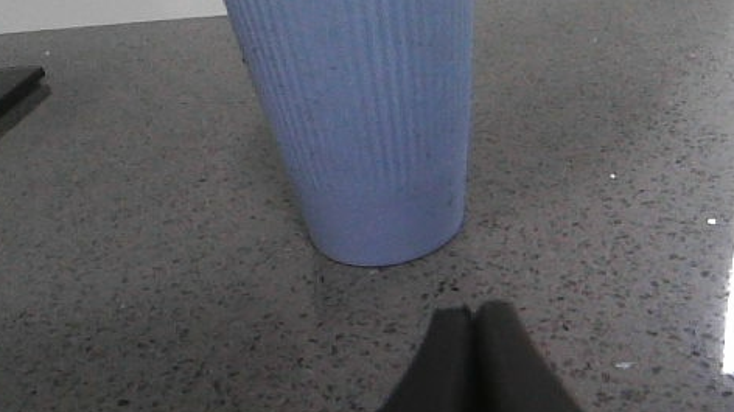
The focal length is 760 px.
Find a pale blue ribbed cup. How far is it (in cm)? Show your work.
Location: (360, 78)
Edges: (254, 84), (471, 84)
Size in the image = 471 - 254 = 217 px
Actual size: about 6.8 cm
Depth = focal length * actual size / size in the image = 760 * 6.8 / 217 = 23.8 cm
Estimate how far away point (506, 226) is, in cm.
27.7
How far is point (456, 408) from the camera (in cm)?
8.4
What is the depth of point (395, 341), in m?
0.226
